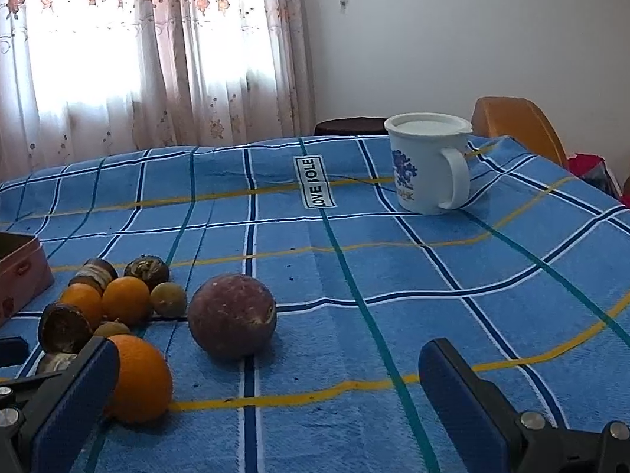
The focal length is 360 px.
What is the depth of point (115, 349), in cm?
10.6
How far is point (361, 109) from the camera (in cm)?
243.0
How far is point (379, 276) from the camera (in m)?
0.265
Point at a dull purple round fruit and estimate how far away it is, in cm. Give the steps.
Pixel: (232, 313)
Edges: (190, 330), (274, 302)
Apparent size = √((274 - 190)² + (330 - 302)²) = 89 px
Actual size ≈ 4.9 cm
Depth = focal length · actual size / apparent size = 360 · 4.9 / 89 = 19.8 cm
